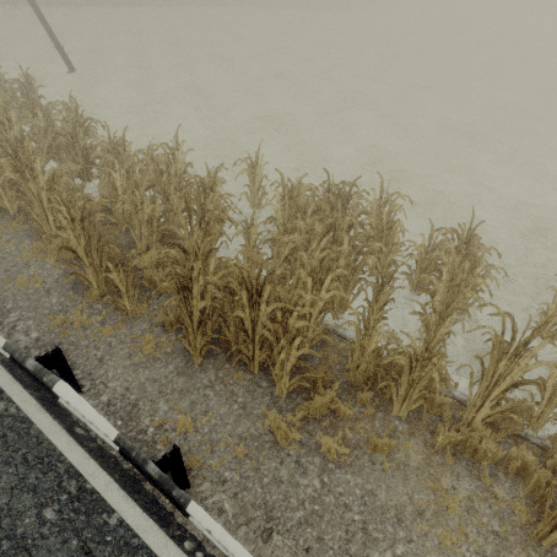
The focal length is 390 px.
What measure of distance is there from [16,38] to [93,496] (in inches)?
1300

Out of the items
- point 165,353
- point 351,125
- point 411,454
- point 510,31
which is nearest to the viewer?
point 411,454

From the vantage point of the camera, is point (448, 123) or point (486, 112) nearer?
point (448, 123)

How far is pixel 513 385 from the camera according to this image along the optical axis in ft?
14.8

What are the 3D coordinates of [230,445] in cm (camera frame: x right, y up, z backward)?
(-58, -204, -480)

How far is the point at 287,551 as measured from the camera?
3.93 m

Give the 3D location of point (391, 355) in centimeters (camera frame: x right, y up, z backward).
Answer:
(150, -101, -507)

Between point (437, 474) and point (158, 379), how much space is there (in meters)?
3.78

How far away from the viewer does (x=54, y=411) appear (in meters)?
4.99

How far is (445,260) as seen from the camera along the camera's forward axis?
6657mm

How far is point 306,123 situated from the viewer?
52.7ft

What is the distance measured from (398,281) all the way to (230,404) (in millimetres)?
4578

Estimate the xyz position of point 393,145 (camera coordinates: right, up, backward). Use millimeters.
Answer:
(4330, 4987, -14563)

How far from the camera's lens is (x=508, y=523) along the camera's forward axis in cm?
415

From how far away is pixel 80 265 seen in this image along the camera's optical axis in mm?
7433

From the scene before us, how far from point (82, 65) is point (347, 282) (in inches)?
881

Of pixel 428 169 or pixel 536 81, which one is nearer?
pixel 428 169

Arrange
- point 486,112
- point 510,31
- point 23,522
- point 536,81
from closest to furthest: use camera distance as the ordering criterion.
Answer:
point 23,522 < point 486,112 < point 536,81 < point 510,31

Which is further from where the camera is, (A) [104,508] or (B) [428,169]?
(B) [428,169]

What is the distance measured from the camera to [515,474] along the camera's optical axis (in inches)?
180

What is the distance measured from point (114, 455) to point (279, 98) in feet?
57.8

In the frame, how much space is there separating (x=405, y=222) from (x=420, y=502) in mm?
7218

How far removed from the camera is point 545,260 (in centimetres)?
895
